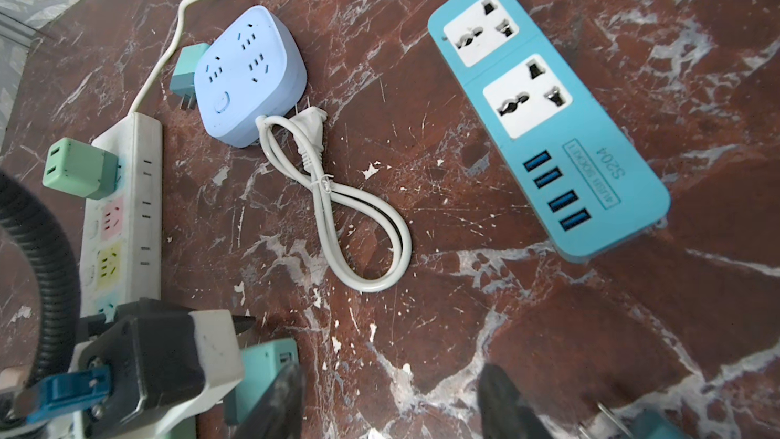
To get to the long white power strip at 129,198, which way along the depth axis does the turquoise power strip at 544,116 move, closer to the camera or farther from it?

Farther

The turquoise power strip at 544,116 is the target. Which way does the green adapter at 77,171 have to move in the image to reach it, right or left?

Right

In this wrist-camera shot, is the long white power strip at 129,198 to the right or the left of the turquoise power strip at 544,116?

Left

